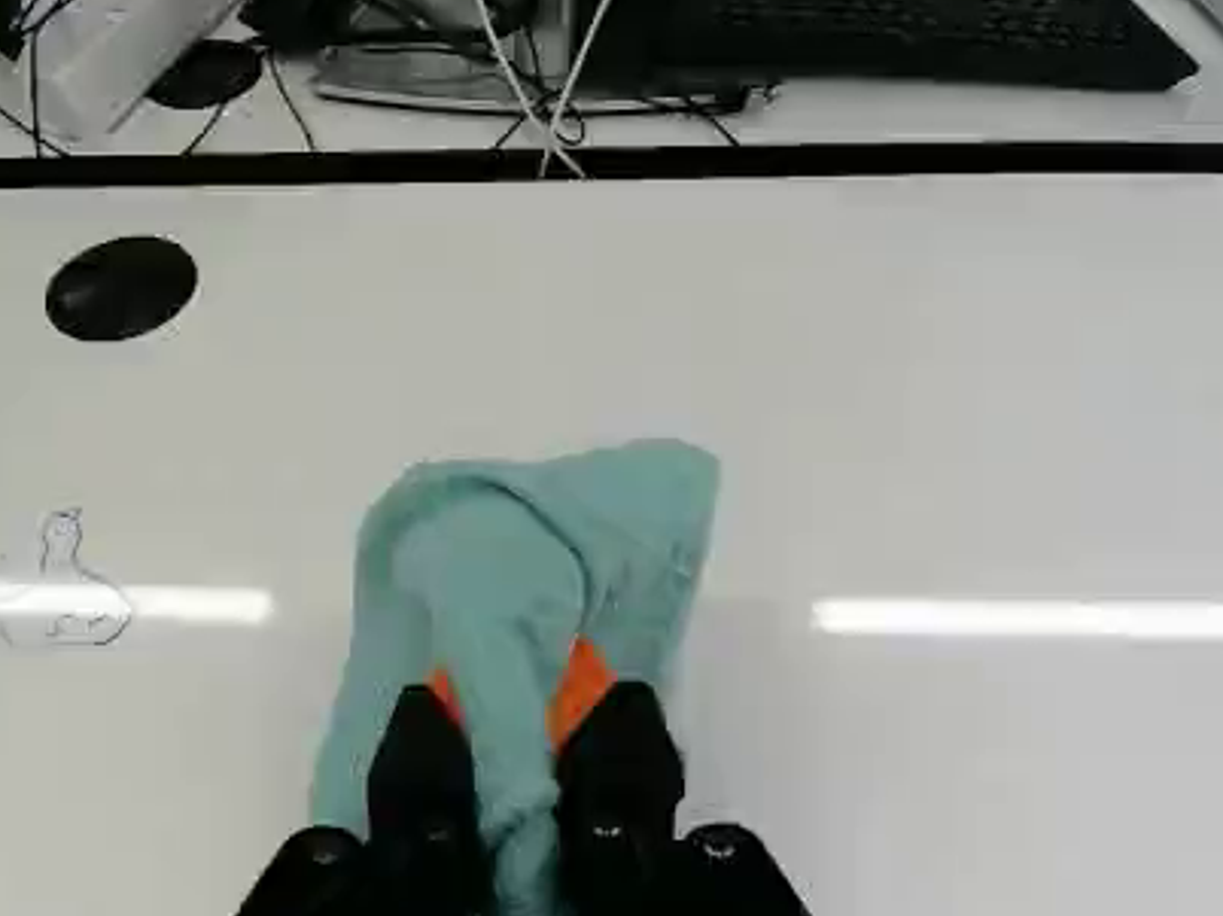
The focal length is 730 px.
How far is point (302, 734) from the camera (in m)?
0.309
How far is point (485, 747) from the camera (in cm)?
13.2
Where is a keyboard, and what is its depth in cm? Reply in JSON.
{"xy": [689, 25], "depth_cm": 50.8}
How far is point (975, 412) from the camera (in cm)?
38.7
